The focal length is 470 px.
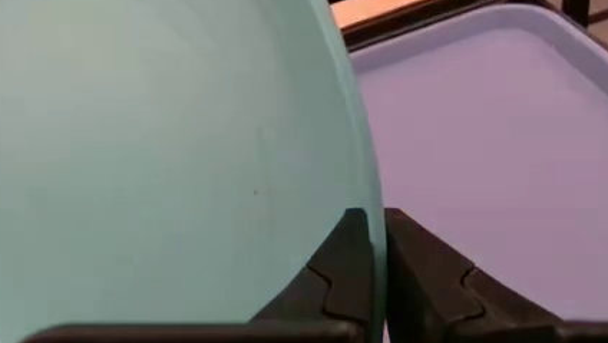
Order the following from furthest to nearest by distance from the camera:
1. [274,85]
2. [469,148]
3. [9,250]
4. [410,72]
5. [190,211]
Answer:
1. [410,72]
2. [469,148]
3. [9,250]
4. [190,211]
5. [274,85]

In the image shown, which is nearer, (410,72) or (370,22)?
(410,72)

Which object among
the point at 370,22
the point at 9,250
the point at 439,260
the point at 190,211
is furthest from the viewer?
the point at 370,22

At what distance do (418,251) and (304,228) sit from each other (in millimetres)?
46

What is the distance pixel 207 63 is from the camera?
12.6 centimetres

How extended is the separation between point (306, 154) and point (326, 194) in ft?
0.04

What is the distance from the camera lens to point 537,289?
30.8 cm

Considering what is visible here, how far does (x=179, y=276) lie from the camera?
5.74 inches

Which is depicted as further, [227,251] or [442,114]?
[442,114]

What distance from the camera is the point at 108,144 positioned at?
14.4 cm

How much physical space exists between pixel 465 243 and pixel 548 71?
0.22 metres

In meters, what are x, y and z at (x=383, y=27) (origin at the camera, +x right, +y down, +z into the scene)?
(0.102, -0.183, 0.581)

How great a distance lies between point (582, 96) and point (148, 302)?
1.364 ft

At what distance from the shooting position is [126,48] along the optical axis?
5.28 inches

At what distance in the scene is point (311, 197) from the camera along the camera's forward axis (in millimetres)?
119

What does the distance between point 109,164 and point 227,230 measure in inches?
1.71

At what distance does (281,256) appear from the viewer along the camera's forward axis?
0.13 metres

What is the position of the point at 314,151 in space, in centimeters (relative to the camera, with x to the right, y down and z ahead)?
(0.3, -0.5, 11.5)

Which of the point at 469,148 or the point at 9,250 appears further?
the point at 469,148

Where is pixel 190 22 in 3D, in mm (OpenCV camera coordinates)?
(-31, -40, 124)

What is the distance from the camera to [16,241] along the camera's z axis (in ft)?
0.54

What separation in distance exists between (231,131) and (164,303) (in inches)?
2.42

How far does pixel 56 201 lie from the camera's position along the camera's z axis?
156 millimetres
